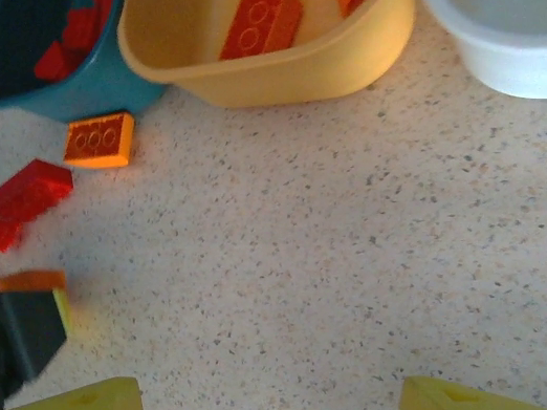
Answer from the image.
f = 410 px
Q: Quick check: width of the loose orange brick? Report lengths in cm. Reply in plain English.
A: About 3.6 cm across.
